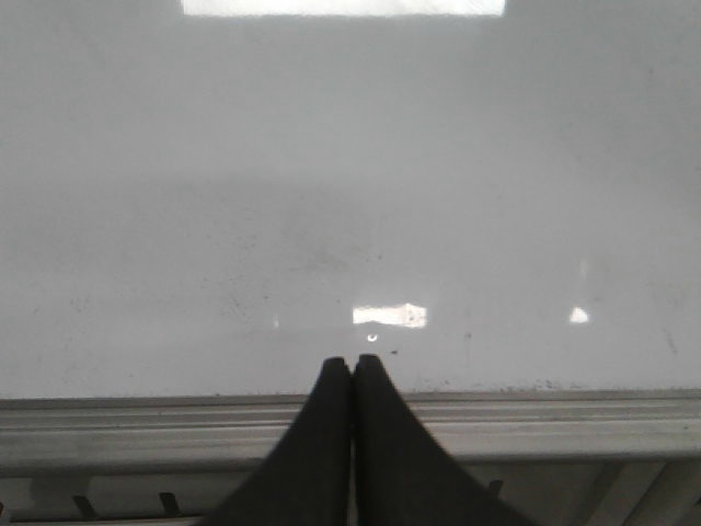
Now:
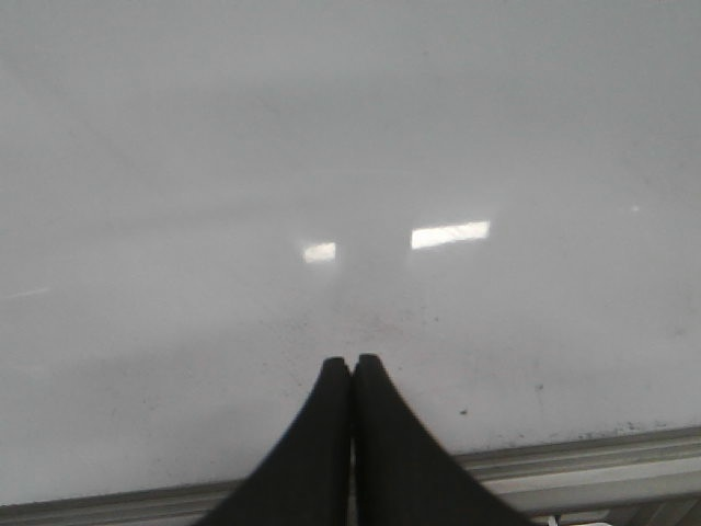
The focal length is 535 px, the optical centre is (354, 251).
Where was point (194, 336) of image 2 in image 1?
[137, 240]
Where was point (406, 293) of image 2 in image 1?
[356, 229]
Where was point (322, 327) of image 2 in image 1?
[269, 250]
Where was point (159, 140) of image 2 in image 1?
[140, 45]
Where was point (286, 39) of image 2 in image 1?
out of view
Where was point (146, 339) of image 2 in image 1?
[86, 234]
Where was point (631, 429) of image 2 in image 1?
[548, 387]
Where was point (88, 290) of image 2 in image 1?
[35, 176]
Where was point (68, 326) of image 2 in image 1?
[6, 208]
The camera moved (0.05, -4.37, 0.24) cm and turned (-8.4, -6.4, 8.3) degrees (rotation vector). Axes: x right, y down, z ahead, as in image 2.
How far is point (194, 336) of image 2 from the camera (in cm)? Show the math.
In image 1: (137, 240)
Lens distortion: small
With the camera's turn undone = (137, 240) rotated by (8.4, 6.4, -8.3) degrees = (197, 189)
Parallax in y = 189 - 336 = -147 px
Pixels from centre = 189 - 251 = -62 px
Depth = (focal length * move down - pixels from centre * move ahead) / parallax = (535 * (-4.37) - (-62) * 0.24) / (-147) = (-2337.95 - (-14.88)) / (-147) = -2323.07 / (-147) = 15.8 cm
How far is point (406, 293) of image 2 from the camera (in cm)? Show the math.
In image 1: (356, 229)
Lens distortion: small
With the camera's turn undone = (356, 229) rotated by (8.4, 6.4, -8.3) degrees = (407, 145)
Parallax in y = 145 - 293 = -148 px
Pixels from centre = 145 - 251 = -106 px
Depth = (focal length * move down - pixels from centre * move ahead) / parallax = (535 * (-4.37) - (-106) * 0.24) / (-148) = (-2337.95 - (-25.44)) / (-148) = -2312.51 / (-148) = 15.6 cm
